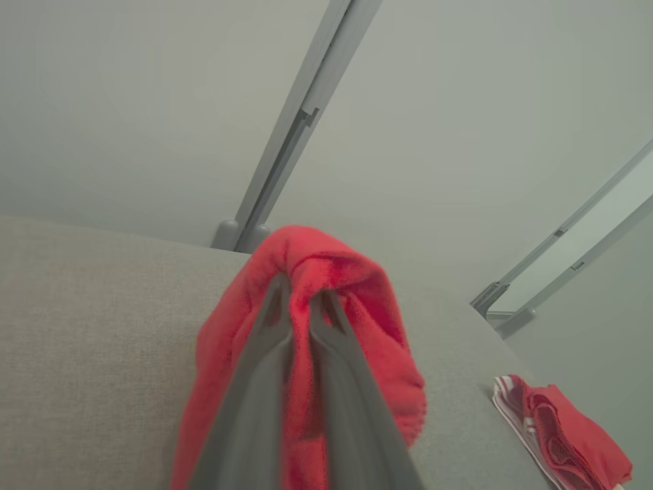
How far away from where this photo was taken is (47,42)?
38.8 cm

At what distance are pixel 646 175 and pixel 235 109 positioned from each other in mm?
1197

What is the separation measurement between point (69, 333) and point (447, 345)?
436 mm

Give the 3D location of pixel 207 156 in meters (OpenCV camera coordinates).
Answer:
(-0.209, -0.154, 0.578)

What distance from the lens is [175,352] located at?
25.9 cm

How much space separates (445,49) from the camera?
23.77 inches

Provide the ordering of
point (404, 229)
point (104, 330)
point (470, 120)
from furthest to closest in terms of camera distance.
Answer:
1. point (404, 229)
2. point (470, 120)
3. point (104, 330)

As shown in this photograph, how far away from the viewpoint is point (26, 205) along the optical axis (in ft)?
1.67

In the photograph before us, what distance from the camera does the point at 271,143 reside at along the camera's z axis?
0.61m

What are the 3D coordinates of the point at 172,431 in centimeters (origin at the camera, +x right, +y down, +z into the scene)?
(-10.0, 12.1, 21.4)

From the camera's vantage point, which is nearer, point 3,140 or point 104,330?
point 104,330

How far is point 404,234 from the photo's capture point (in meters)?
0.91

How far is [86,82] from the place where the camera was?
43.4 centimetres

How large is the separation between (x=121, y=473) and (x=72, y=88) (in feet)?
1.60

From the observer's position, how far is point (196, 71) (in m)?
0.48

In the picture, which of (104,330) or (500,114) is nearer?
(104,330)

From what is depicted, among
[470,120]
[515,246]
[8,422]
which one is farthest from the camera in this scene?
[515,246]

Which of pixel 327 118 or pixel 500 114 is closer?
pixel 327 118

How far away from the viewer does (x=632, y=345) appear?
2.979ft

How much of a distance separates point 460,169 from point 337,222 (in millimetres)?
319

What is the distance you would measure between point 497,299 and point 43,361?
4.245 feet

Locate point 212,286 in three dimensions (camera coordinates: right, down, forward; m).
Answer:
(-0.116, 0.043, 0.339)

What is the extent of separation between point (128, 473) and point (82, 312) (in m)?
0.12
